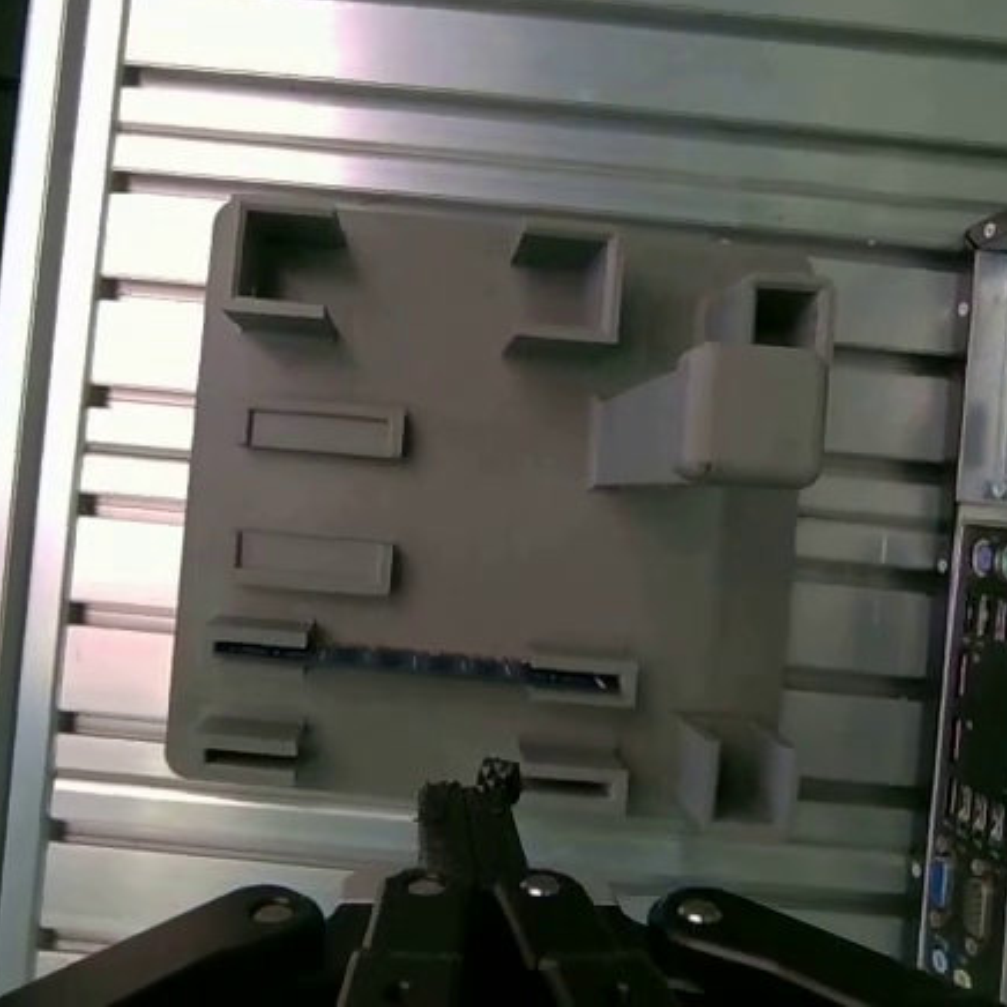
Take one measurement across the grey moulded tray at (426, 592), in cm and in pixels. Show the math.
Actual span: about 21.7 cm
Edge pixels: (190, 486), (793, 535)
Span in the image = sqrt((793 - 190)^2 + (535 - 486)^2) = 605 px
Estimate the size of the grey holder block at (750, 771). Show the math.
Actual span: about 3.6 cm
Edge pixels: (680, 769), (796, 773)
Span in the image = sqrt((796 - 680)^2 + (773 - 769)^2) = 116 px
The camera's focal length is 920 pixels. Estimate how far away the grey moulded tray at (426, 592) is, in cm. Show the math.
Distance = focal length * actual span / span in the image = 920 * 21.7 / 605 = 33.0 cm
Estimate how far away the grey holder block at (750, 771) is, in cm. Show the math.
Distance = focal length * actual span / span in the image = 920 * 3.6 / 116 = 28.6 cm
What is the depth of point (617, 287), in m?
0.290
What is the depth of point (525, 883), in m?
0.115
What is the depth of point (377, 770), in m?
0.325
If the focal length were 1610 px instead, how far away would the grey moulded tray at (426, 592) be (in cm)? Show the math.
Distance = focal length * actual span / span in the image = 1610 * 21.7 / 605 = 57.7 cm
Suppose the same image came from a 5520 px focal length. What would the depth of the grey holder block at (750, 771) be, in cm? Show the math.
Distance = focal length * actual span / span in the image = 5520 * 3.6 / 116 = 171.3 cm
